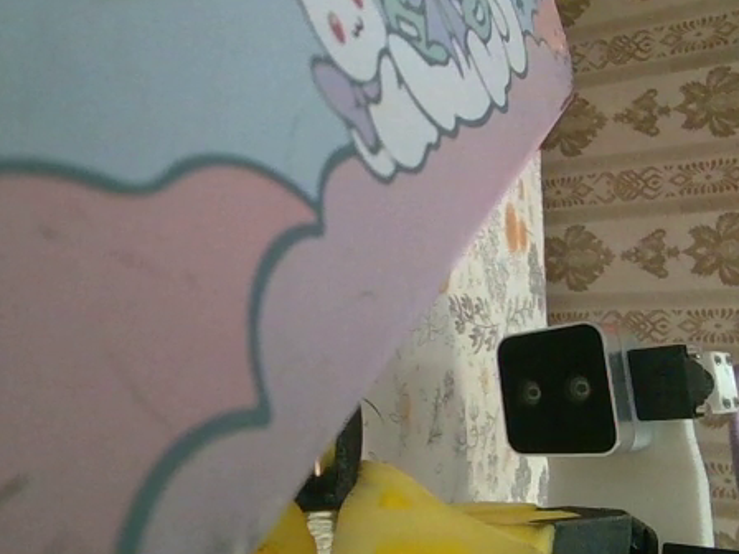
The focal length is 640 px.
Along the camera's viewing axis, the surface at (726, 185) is 62.5 centimetres out.
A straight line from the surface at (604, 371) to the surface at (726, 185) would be 50.4 centimetres long.
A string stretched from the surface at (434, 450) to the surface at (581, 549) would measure 18.3 centimetres.
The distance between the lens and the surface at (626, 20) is 67.5 centimetres.
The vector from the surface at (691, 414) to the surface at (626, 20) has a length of 58.8 centimetres.
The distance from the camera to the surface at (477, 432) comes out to 40.5 centimetres.
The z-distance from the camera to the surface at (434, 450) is 33.2 centimetres.
